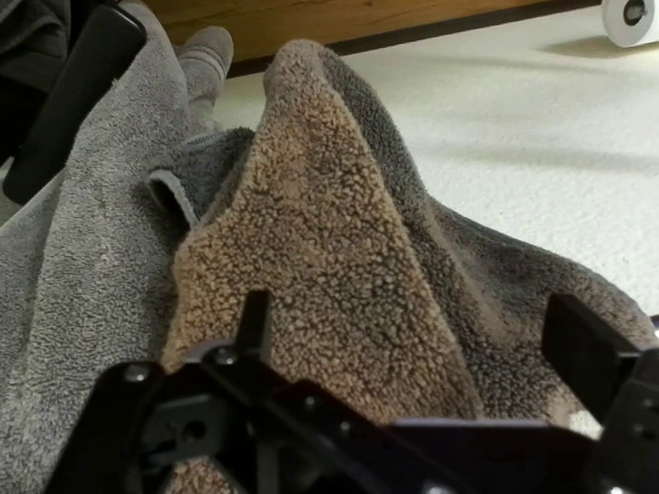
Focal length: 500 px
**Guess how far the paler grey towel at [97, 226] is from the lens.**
~0.287 m

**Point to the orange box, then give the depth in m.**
no orange box in this image

